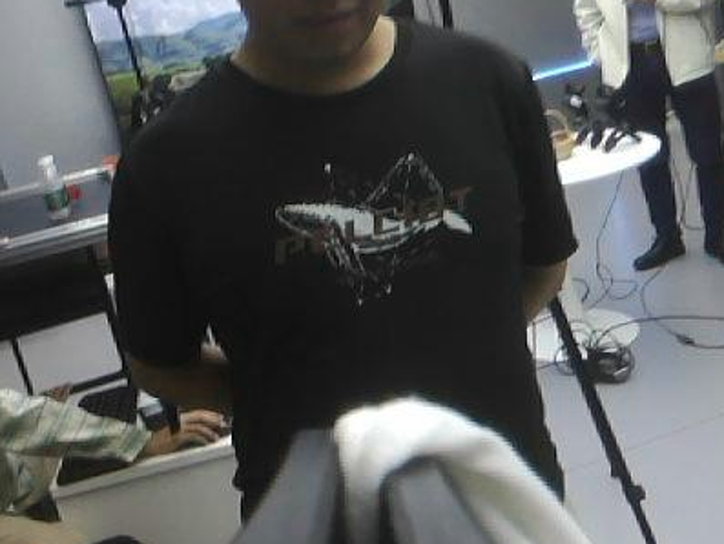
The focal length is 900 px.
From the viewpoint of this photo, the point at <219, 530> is 1.7 metres away.
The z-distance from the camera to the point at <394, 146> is 0.7 metres.
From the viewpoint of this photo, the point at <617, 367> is 2.8 metres away.
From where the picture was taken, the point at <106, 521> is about 1.7 metres away.
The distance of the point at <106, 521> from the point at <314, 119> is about 1.3 metres.
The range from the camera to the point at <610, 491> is 2.2 metres.
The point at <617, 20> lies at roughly 3.0 metres from the camera.
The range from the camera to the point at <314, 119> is 0.7 metres.
